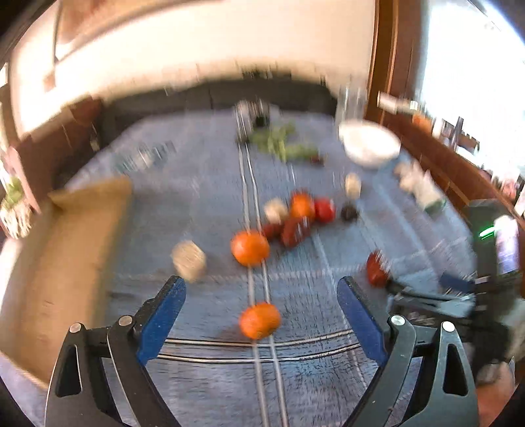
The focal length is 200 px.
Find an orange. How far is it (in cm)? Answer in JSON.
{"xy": [259, 321], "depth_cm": 13.9}
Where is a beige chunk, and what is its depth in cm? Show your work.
Location: (188, 258)
Edge pixels: (180, 242), (199, 278)
Span in pixels = √((199 − 180)² + (278 − 242)²) = 41 px
Actual span ≈ 4.1 cm
Distance = focal length × actual span / span in pixels = 200 × 4.1 / 41 = 20.0 cm
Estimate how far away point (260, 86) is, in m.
1.121
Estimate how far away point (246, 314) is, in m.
0.146
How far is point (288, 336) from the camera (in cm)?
15.1
